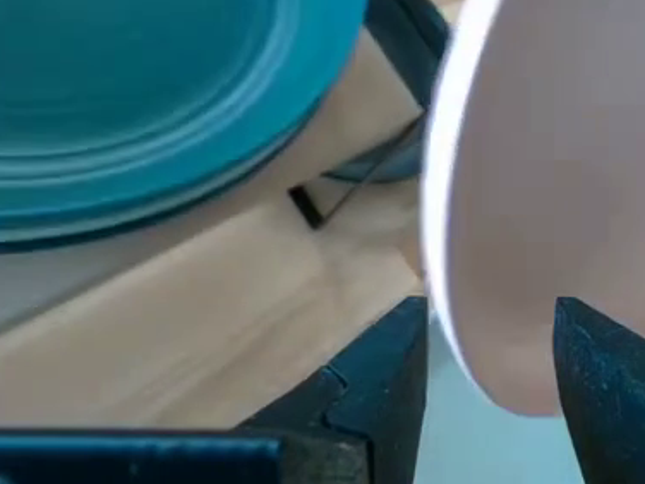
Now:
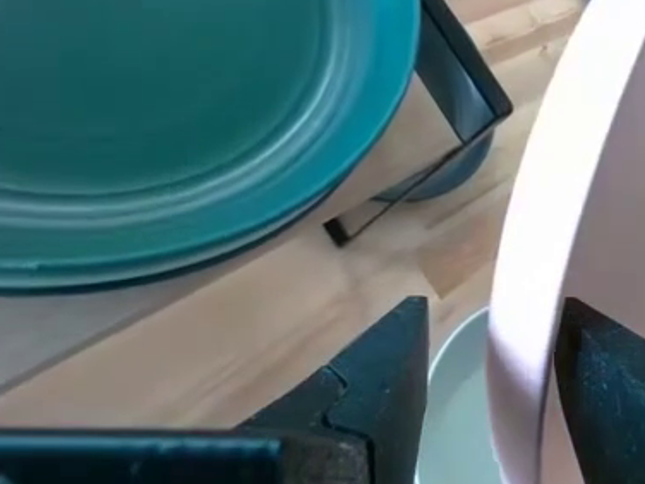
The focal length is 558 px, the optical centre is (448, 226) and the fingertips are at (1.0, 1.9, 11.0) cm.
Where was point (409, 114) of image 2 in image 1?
[363, 81]
